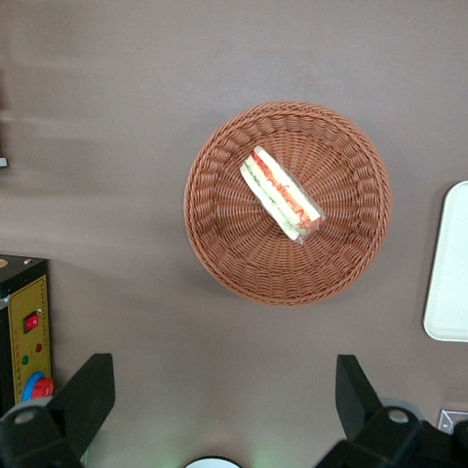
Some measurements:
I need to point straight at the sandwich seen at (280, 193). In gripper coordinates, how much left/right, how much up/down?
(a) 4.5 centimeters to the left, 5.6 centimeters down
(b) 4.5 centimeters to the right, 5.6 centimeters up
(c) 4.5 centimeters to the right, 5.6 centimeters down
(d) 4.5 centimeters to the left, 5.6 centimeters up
b
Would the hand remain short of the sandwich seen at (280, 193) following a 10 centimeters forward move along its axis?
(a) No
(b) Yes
b
